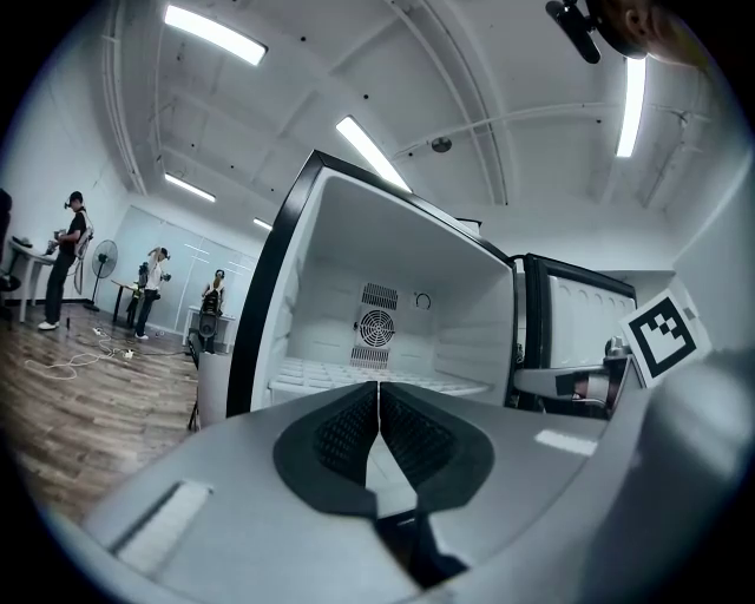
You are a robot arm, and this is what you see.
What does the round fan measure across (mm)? 78 millimetres
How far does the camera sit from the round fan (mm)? 395 millimetres
